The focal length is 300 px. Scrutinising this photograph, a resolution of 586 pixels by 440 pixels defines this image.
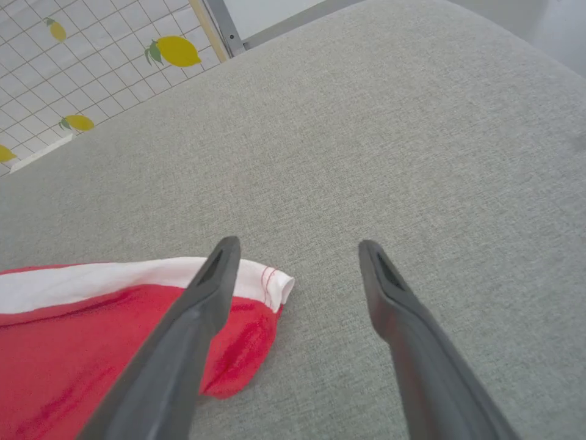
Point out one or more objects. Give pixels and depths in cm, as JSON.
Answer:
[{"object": "gridded wall panel", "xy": [19, 79], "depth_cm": 66.9}]

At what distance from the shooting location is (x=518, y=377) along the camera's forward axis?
0.134 m

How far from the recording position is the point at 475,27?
0.269 metres

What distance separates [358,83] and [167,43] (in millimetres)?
659

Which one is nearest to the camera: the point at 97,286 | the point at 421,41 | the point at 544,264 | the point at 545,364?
the point at 545,364

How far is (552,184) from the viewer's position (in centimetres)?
17.6

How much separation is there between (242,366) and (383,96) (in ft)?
0.713

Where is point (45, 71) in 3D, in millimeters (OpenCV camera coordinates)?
(-578, -347, 674)

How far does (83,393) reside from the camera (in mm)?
165

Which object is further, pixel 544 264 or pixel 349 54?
pixel 349 54

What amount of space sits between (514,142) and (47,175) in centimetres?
42.7

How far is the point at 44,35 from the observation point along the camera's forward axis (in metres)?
0.621

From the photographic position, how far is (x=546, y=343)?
139 mm

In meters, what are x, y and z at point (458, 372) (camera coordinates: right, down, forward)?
(0.034, 0.031, 0.061)

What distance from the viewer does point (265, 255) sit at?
0.622 feet

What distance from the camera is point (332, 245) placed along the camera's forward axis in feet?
0.603

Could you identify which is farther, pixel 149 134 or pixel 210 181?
pixel 149 134

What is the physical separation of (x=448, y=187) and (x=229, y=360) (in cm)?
16.2
